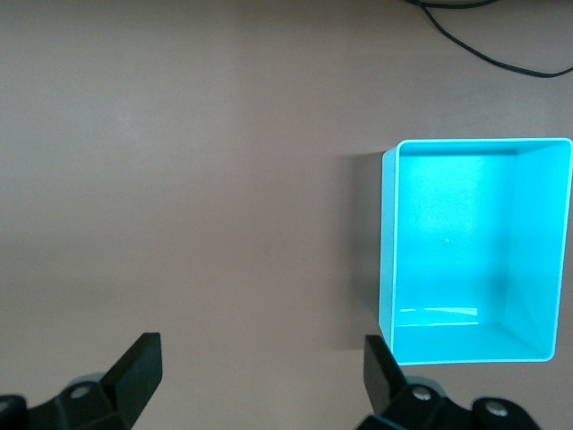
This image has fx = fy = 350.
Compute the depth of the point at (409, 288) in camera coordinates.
Maybe 569 millimetres.
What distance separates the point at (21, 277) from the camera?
It's 569 millimetres away.
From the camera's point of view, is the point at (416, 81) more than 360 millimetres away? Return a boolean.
true
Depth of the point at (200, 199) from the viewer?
Its depth is about 557 millimetres.
